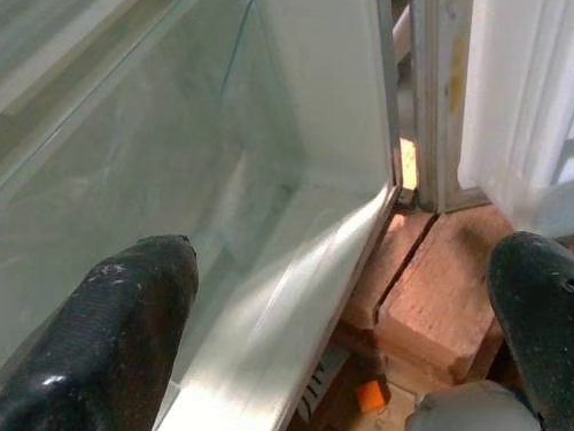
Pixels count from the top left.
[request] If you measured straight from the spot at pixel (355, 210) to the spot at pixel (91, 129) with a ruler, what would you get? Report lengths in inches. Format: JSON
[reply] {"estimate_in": 9.6}
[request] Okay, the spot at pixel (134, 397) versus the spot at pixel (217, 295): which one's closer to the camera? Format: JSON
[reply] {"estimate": "spot at pixel (134, 397)"}
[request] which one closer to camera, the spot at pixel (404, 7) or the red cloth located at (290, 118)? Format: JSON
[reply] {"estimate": null}
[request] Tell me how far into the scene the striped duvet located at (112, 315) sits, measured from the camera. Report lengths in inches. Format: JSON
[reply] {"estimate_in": null}
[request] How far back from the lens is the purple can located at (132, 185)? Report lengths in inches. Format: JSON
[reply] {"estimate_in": null}
